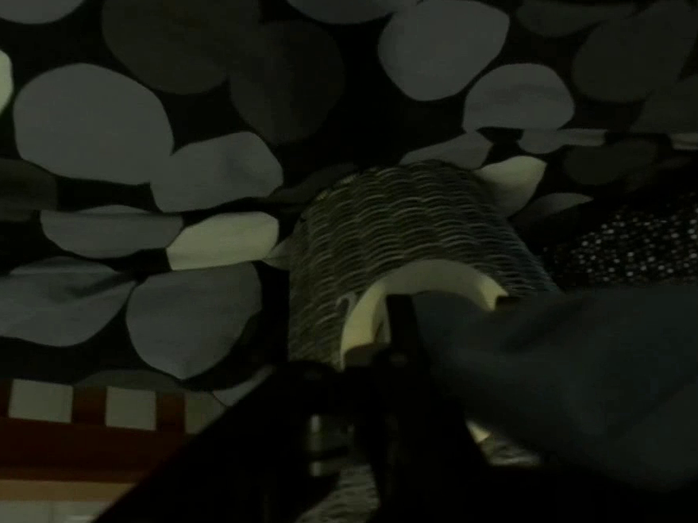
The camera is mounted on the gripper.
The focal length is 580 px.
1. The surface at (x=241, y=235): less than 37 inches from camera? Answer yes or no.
yes
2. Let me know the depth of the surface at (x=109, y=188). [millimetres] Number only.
417
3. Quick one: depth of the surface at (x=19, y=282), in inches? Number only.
18.3
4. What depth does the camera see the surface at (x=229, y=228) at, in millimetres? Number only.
477
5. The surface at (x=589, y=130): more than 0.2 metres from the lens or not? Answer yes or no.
yes
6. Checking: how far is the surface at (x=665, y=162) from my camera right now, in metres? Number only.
0.533
